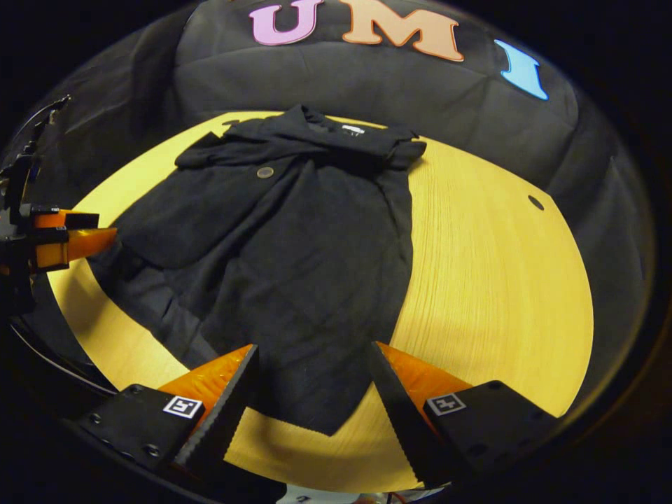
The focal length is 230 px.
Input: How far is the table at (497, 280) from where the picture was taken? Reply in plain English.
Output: Its depth is about 24.2 cm.
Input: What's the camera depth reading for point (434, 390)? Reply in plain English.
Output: It's roughly 7.7 cm from the lens.
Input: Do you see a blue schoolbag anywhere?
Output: No.
